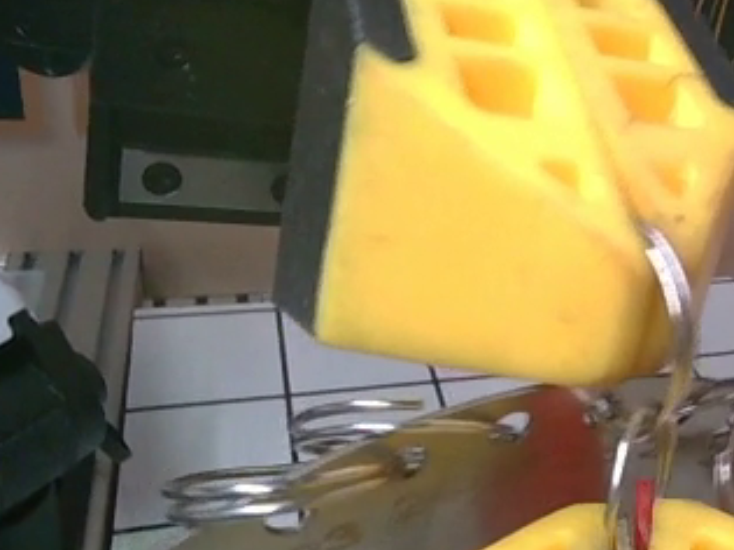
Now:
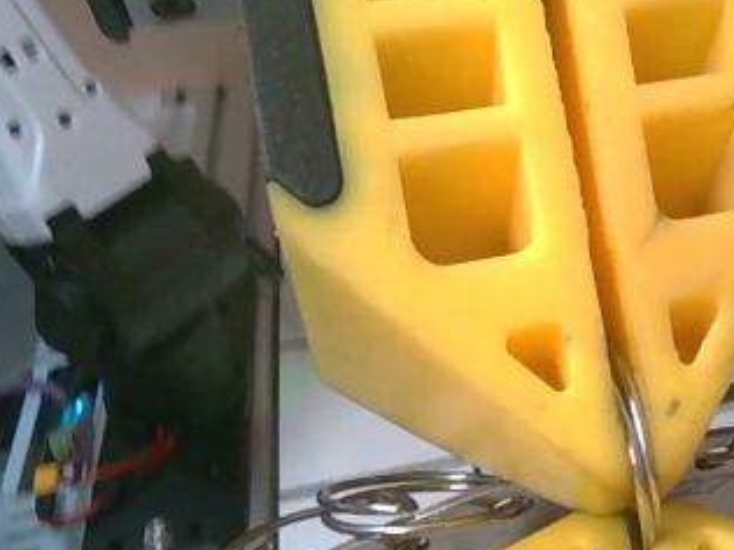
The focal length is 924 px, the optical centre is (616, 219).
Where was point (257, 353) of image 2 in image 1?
[88, 538]
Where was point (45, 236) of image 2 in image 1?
out of view
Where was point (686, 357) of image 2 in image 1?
moved
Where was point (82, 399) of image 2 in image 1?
out of view
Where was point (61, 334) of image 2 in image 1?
out of view
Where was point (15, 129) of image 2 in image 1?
out of view
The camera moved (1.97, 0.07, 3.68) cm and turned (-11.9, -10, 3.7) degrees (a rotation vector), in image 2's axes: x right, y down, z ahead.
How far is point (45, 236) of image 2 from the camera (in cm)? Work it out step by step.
Same point in image 1: out of view, so can't triangulate
Depth ≈ 37.5 cm
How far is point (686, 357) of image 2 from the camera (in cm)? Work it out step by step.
Same point in image 1: it moved, so can't triangulate
Depth ≈ 8.4 cm
